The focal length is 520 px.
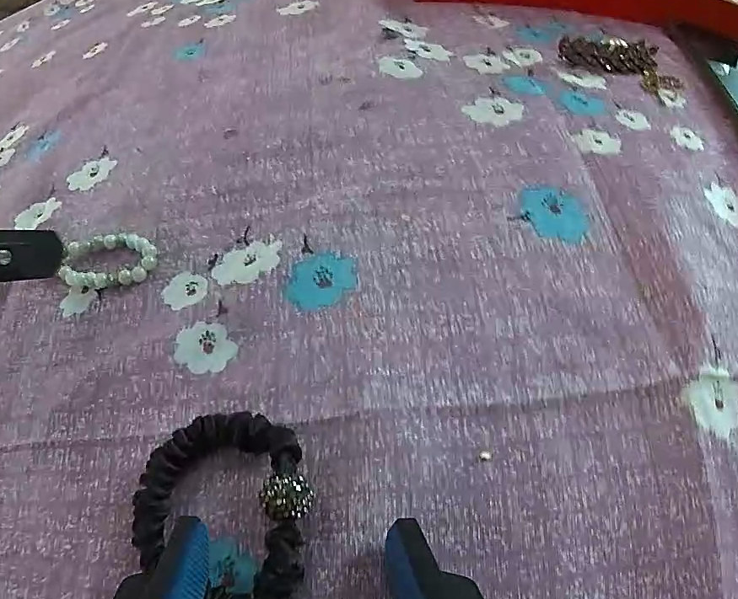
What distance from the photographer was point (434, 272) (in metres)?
0.167

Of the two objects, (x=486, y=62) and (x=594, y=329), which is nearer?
(x=594, y=329)

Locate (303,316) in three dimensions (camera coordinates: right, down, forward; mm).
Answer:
(-21, 5, 162)

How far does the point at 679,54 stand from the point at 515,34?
0.346 ft

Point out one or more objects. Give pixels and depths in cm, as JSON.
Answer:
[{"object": "sparkly bead", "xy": [287, 497], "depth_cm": 12.2}]

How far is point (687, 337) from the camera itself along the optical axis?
0.473 feet

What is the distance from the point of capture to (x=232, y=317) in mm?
165

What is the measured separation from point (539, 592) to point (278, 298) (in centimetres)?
11.7

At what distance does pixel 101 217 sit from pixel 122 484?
126 millimetres

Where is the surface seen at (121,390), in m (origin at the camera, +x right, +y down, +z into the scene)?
(-0.080, 0.028, 0.153)

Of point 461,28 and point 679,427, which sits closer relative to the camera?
point 679,427

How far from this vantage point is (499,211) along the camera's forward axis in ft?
0.592

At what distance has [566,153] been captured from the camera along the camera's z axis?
196mm

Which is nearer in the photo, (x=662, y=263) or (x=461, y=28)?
(x=662, y=263)

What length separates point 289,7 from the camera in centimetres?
31.1

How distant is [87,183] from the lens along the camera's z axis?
225mm

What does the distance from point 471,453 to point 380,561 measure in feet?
0.121

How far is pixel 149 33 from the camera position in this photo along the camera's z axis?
0.329m
